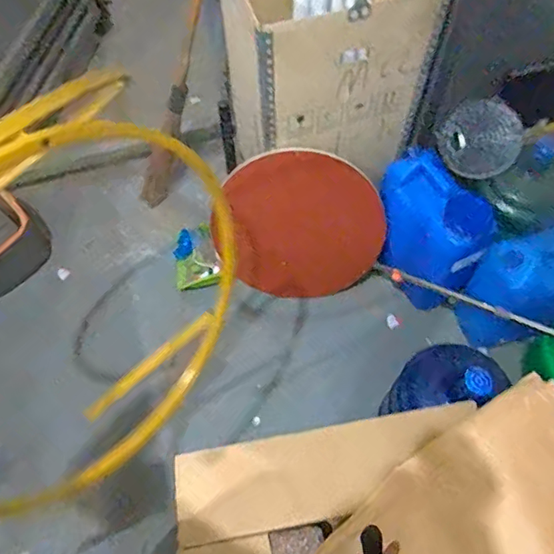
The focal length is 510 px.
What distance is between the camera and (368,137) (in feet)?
4.523

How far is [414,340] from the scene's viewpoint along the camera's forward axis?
149.1 centimetres

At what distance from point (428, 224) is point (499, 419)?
2.023 feet

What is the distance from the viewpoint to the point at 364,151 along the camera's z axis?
141.9 centimetres

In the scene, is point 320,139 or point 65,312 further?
point 65,312

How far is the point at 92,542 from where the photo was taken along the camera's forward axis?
4.238 feet

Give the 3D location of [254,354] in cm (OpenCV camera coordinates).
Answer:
(-6.6, 23.0, 151.4)

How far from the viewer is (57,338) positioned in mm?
1562

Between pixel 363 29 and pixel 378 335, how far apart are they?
0.839 meters

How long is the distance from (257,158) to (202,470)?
2.596ft

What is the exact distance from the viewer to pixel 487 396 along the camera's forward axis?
3.150 ft

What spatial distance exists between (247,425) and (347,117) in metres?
0.880

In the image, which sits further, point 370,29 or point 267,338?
point 267,338

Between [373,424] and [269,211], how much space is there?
0.725 metres

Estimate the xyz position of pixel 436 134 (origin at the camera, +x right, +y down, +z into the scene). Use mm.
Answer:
(437, -389, 1396)

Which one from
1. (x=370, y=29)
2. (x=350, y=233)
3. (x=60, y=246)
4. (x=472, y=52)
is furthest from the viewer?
(x=60, y=246)

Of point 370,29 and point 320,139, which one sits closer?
point 370,29

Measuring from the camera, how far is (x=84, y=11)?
1937mm

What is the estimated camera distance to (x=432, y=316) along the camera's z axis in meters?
1.476

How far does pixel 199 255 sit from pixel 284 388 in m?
0.514

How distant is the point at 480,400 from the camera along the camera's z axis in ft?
3.154

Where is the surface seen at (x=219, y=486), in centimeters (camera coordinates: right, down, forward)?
(-10.2, 37.4, 91.2)

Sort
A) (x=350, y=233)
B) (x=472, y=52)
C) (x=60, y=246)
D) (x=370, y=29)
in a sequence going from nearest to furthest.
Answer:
(x=370, y=29)
(x=472, y=52)
(x=350, y=233)
(x=60, y=246)
